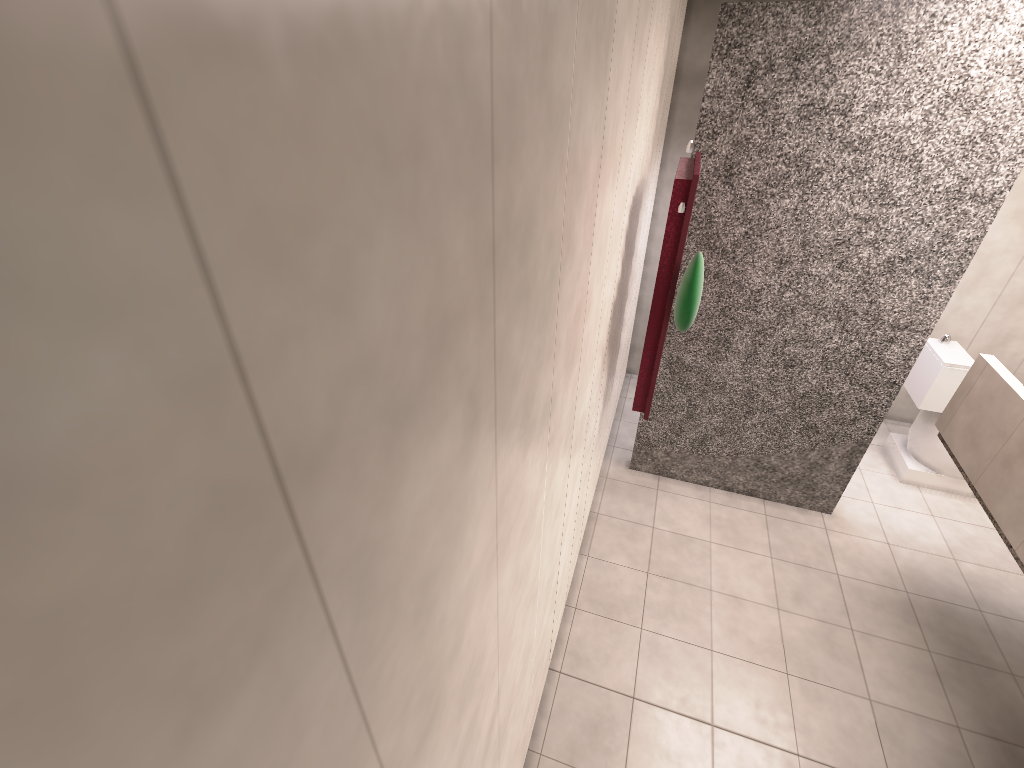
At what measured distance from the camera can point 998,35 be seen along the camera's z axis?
1.574 m

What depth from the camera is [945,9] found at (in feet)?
5.188

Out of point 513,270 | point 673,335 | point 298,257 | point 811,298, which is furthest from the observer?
point 673,335

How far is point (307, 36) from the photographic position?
7.87 inches

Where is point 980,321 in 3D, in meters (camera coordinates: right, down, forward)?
(2.891, -0.386, 2.977)

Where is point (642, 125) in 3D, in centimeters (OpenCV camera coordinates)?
(42.4, -84.0, 156.8)

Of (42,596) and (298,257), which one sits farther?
(298,257)

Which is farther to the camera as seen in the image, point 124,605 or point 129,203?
point 124,605

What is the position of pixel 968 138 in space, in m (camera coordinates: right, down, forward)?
(1.634, -0.879, 1.727)

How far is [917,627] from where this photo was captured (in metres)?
2.186

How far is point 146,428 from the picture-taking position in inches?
6.50

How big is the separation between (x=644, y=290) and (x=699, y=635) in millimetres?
2290

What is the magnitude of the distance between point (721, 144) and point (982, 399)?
137.7cm

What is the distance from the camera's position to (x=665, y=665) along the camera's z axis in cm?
203.7

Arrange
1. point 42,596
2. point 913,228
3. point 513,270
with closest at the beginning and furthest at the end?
1. point 42,596
2. point 513,270
3. point 913,228

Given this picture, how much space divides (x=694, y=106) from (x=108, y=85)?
336.7 centimetres

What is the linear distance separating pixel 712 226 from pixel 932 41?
86.8cm

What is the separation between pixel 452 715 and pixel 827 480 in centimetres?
267.8

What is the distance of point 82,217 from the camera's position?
0.136 metres

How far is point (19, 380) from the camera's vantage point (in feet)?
0.424

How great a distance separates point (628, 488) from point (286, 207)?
9.445 feet

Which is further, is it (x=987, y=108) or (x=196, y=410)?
(x=987, y=108)

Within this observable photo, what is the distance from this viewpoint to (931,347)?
2686 mm
